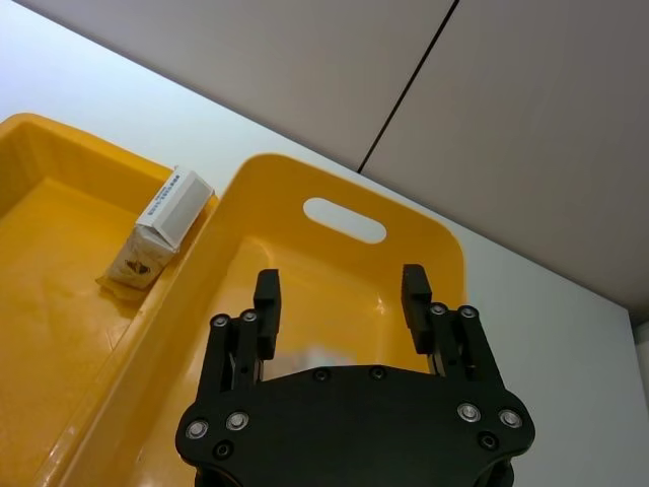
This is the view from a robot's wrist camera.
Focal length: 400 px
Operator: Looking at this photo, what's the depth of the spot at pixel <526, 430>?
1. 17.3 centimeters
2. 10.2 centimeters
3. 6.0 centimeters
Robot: 2
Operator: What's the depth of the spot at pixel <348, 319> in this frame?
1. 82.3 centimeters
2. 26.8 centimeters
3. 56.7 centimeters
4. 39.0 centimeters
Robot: 4
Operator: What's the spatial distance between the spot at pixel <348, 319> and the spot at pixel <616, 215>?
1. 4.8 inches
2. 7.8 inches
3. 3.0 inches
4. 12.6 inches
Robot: 4
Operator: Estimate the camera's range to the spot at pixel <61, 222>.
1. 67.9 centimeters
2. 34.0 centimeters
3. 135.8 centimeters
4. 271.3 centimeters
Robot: 2
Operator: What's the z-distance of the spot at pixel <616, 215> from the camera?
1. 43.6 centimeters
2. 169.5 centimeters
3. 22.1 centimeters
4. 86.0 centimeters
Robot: 1
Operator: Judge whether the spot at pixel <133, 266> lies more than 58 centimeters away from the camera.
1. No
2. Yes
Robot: 1
